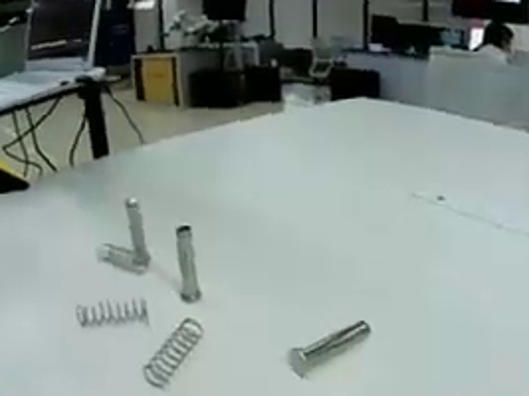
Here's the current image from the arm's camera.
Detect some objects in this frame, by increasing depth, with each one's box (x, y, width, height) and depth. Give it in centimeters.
- metal bolt: [289, 321, 81, 55], 24.0 cm
- metal spring: [143, 319, 61, 69], 25.7 cm
- metal spring: [75, 299, 74, 28], 31.4 cm
- metal bolt: [176, 226, 26, 77], 31.7 cm
- metal bolt: [125, 198, 26, 67], 37.0 cm
- metal bolt: [97, 244, 52, 31], 37.9 cm

